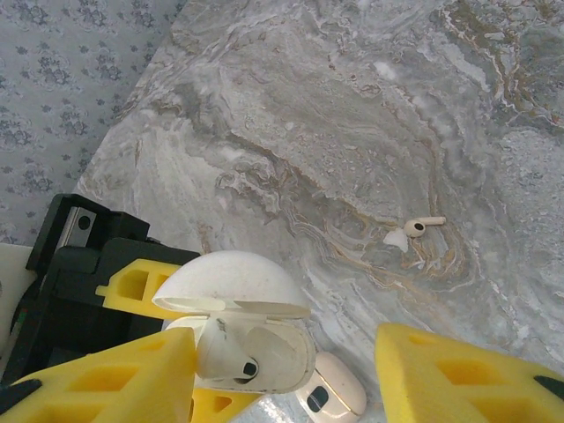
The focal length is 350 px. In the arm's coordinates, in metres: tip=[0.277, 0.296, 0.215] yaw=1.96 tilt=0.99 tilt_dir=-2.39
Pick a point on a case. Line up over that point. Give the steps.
Case: at (264, 339)
Spot straight below the gripper: (302, 344)
Offset right in the image ≈ -0.010 m
Offset up in the image ≈ 0.001 m
Image right, in the arm's axes = (cos(yaw), sin(yaw)) = (cos(1.96), sin(1.96)) = (-0.379, 0.925)
Image up, in the arm's axes = (-sin(yaw), cos(yaw)) = (-0.925, -0.379)
Move = offset right · image right + offset up · image up = -0.010 · (-0.379, 0.925) + 0.001 · (-0.925, -0.379) = (0.003, -0.010) m
New position = tip + move = (0.277, 0.296) + (0.003, -0.010) = (0.280, 0.286) m
Length of the move = √(0.003² + (-0.010)²) = 0.010 m
Lined up to begin with (within 0.02 m)? 0.010 < 0.02, so yes
